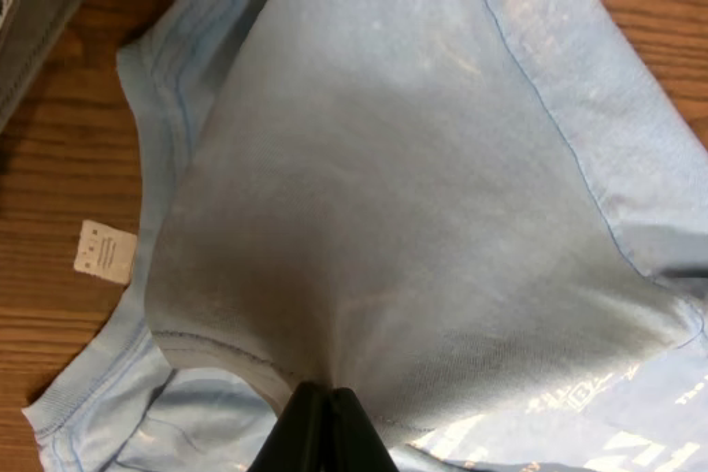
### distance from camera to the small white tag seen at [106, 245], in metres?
About 0.195 metres

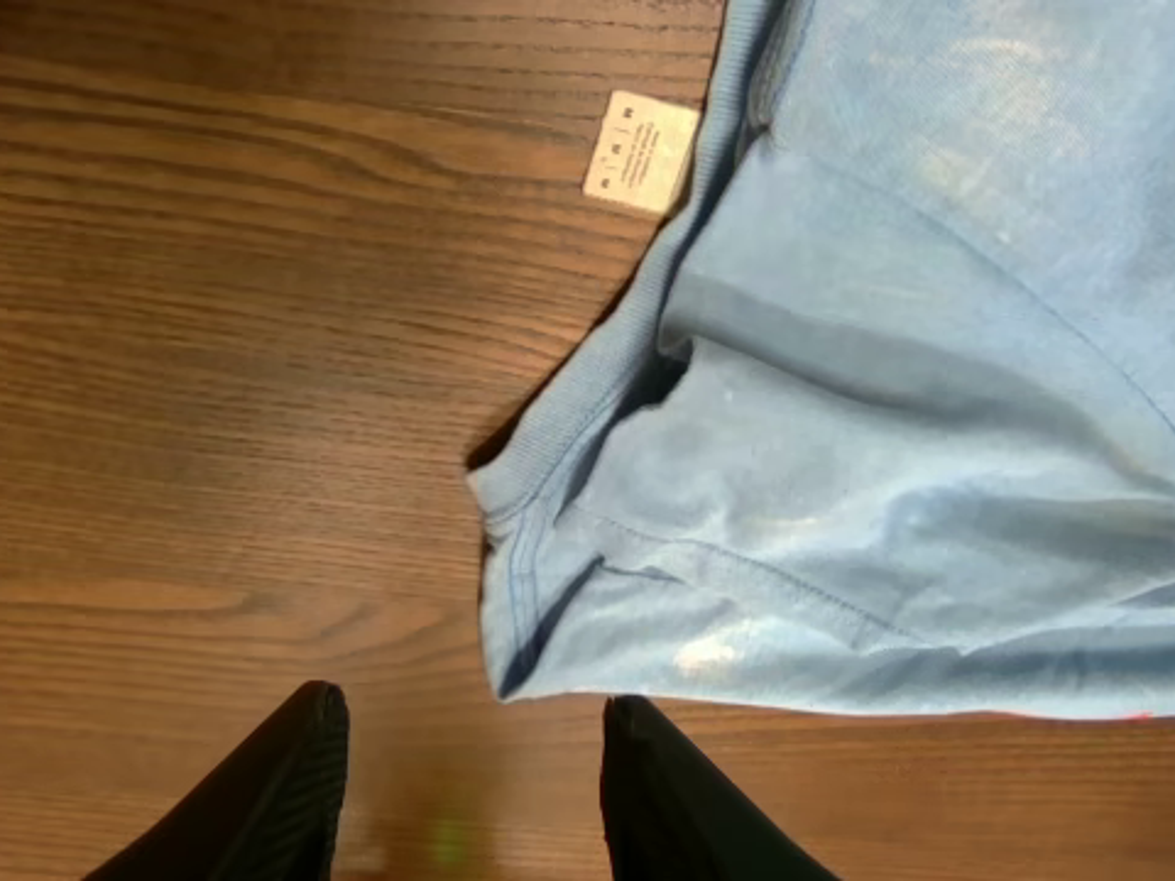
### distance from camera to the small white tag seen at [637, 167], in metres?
About 0.203 metres

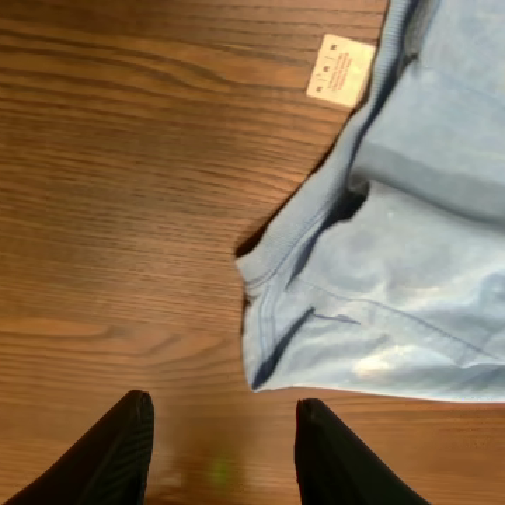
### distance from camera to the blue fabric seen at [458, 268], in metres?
About 0.250 metres

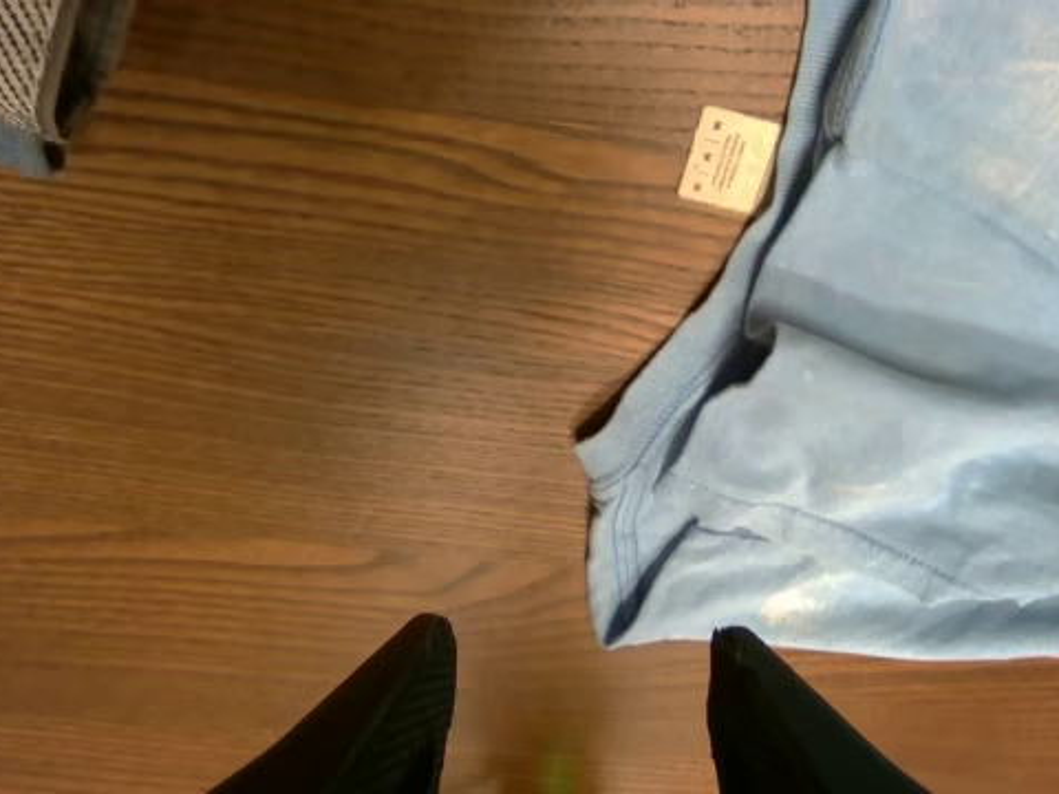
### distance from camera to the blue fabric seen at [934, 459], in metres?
About 0.259 metres

